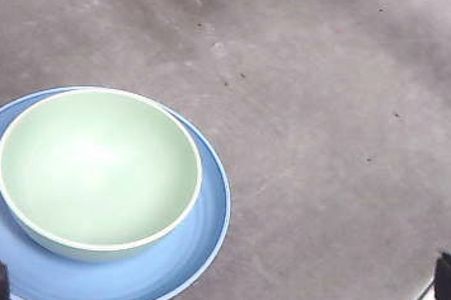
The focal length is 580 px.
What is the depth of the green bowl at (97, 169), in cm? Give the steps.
Actual size ≈ 13.9 cm
Opposite edges: (18, 222), (177, 119)
Apparent size = √((177 - 18)² + (222 - 119)²) = 189 px
Depth = focal length × actual size / apparent size = 580 × 13.9 / 189 = 42.7 cm
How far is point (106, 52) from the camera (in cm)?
55.0
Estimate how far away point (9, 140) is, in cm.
40.1
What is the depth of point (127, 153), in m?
0.458
